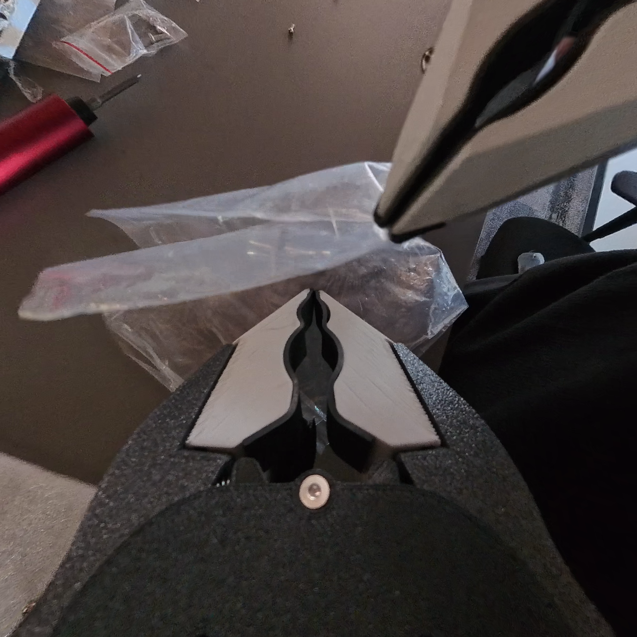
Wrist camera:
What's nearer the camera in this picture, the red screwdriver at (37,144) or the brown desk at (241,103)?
the red screwdriver
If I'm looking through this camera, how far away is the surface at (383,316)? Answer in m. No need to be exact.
about 0.16 m
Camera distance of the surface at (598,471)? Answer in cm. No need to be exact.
about 11 cm
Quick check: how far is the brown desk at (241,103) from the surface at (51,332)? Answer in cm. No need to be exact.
about 16 cm
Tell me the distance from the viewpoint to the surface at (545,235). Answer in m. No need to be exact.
about 0.94 m
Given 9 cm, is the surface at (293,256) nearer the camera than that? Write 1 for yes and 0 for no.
0
